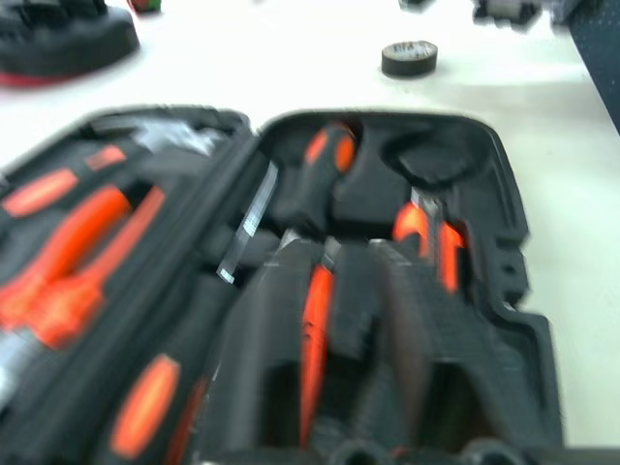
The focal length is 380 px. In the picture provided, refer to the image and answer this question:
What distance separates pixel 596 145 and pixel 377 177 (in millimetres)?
157

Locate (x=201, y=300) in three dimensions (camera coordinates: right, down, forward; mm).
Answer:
(-44, 27, 154)

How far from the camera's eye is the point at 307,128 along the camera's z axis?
0.251m

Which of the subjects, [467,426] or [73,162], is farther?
[73,162]

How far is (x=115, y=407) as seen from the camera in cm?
12.6

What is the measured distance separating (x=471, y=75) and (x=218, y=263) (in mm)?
297

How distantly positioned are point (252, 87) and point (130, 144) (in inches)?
6.39

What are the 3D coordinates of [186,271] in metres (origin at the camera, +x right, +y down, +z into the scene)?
(-0.054, 0.016, 0.167)

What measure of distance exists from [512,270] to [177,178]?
0.563 ft

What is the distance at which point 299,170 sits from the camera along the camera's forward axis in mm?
219

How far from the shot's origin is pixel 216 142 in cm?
24.4

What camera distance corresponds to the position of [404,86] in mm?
339

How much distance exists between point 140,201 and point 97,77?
33.9 centimetres

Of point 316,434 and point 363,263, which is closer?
point 316,434

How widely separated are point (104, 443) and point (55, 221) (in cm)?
12.8

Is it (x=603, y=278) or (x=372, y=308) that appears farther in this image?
(x=603, y=278)

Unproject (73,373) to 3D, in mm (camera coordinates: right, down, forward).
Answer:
(-82, 48, 131)

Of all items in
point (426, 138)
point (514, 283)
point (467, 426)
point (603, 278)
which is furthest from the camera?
point (426, 138)

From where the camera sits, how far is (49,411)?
0.122m

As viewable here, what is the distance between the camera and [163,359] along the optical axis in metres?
0.134

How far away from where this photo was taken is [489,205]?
0.570ft

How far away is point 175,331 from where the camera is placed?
0.144 meters

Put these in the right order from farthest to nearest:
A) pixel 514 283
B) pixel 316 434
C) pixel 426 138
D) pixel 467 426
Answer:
pixel 426 138, pixel 514 283, pixel 316 434, pixel 467 426
